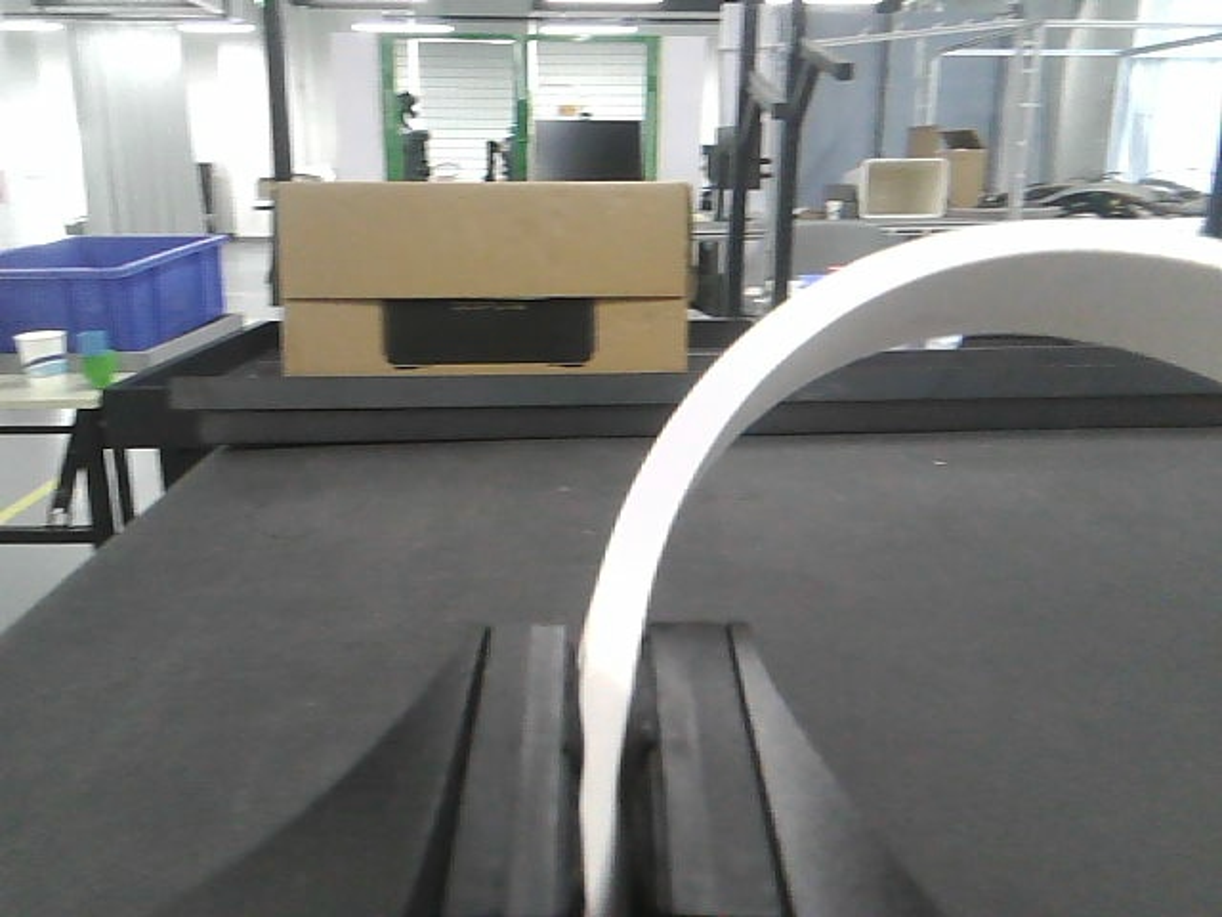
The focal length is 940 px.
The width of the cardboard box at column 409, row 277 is 20.4 centimetres.
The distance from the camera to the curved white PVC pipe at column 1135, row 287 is 15.0 centimetres.
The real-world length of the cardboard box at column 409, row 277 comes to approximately 44.3 centimetres.
